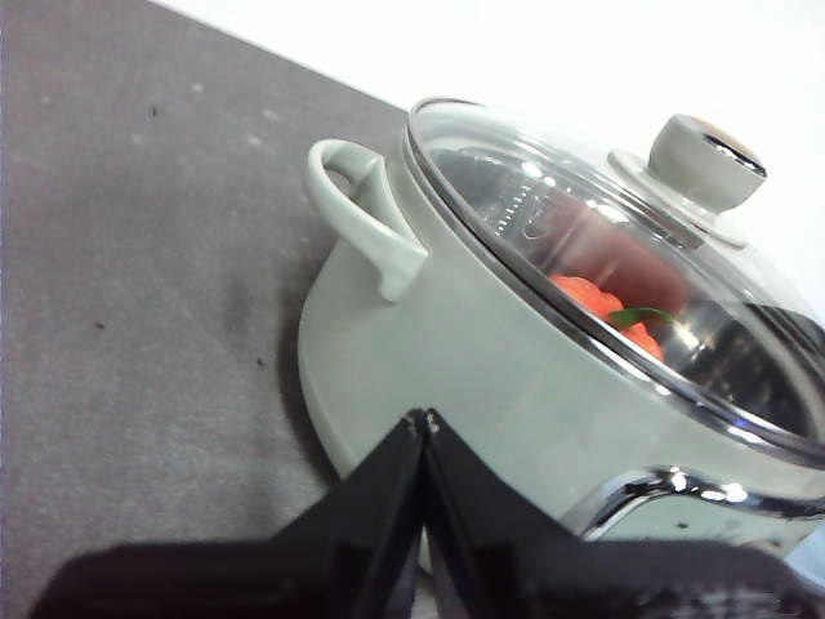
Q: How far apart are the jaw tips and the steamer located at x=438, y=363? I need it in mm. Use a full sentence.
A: The steamer located at x=438, y=363 lies roughly 71 mm from the fingertips.
